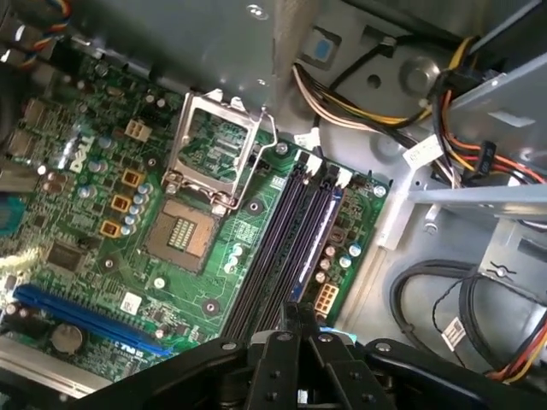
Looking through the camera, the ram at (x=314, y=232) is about 22.3 cm away.
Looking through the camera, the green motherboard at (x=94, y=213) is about 22.7 cm away.
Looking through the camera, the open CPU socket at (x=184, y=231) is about 22.7 cm away.
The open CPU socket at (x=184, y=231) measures 4.0 cm across.
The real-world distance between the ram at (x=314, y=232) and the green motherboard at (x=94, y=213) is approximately 14.8 cm.
